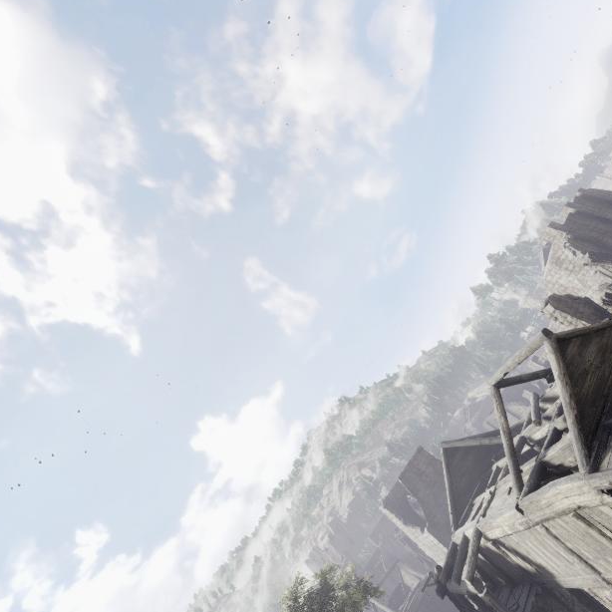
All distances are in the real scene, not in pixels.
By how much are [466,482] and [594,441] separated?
46.2ft

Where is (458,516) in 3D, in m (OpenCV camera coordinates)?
(9.97, 13.74, 20.58)

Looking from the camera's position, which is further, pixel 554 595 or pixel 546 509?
pixel 554 595

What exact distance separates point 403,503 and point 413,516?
1407mm

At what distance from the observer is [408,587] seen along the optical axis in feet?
124

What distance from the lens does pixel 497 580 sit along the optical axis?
18.0 metres

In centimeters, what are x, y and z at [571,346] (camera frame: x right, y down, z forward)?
(1062, 162, 1260)

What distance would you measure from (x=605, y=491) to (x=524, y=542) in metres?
7.05

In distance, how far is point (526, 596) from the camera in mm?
14946

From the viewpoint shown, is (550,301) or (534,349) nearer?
(534,349)

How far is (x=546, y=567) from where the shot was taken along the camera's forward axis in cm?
1366

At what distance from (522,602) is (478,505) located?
4.37m

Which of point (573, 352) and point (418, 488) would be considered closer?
point (573, 352)

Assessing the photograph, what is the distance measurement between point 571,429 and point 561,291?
2579 centimetres

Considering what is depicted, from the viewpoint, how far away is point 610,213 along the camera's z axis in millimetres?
29490

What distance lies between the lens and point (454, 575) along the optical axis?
55.1ft

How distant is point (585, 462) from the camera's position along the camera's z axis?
9807 mm

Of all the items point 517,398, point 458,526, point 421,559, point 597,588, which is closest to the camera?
point 597,588

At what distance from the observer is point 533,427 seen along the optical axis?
18.5 m

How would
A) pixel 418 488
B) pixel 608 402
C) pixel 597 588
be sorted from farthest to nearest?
pixel 418 488 → pixel 597 588 → pixel 608 402

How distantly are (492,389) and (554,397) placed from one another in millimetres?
6337

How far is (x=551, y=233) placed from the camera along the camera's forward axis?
92.4ft

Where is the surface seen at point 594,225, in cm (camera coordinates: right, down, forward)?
(2627, -723, 2878)
